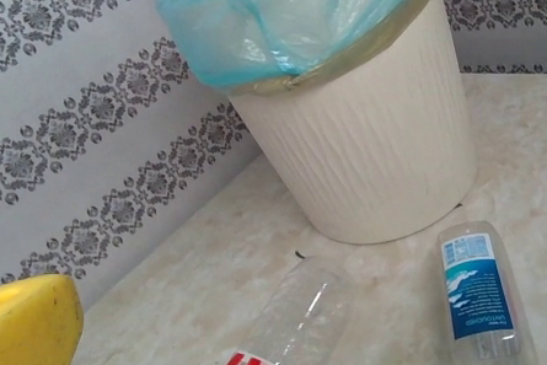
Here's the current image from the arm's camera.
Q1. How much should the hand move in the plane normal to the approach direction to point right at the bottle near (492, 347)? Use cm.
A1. The gripper should go 11.5 cm to the right and 20.0 cm down.

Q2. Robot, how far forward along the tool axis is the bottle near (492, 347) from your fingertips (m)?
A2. 0.154 m or so.

